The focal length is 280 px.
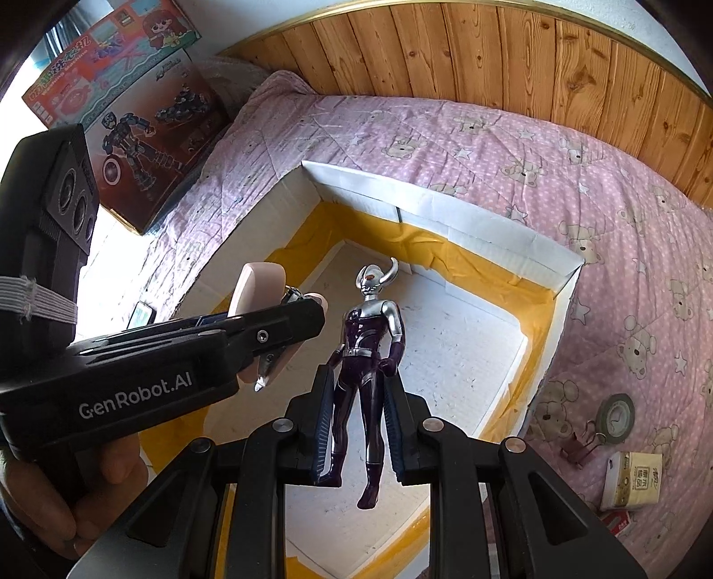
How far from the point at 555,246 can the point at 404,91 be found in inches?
19.72

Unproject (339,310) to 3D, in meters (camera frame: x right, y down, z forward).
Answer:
(-0.017, 0.008, 0.275)

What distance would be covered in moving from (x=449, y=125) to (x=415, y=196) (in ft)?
1.03

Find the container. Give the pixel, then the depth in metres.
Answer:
(446, 209), 0.155 metres

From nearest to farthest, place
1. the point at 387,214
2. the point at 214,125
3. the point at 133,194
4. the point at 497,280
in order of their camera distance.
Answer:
the point at 497,280
the point at 387,214
the point at 133,194
the point at 214,125

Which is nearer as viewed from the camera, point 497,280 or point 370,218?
point 497,280

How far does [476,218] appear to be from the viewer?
0.467 ft

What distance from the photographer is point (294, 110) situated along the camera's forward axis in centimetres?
50.7

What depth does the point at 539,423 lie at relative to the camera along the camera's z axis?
0.18m

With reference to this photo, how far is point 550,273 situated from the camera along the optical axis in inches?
5.21

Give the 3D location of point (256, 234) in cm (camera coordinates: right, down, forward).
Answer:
(-8.2, -5.5, 21.0)

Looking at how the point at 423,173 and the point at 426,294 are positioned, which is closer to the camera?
the point at 426,294

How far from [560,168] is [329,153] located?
35.8 cm

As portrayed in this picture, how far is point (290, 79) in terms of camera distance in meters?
0.48

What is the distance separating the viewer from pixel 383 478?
19.9 centimetres

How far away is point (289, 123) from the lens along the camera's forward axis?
0.50 m

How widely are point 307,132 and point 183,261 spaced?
1.092ft

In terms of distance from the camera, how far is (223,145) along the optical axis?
0.51m
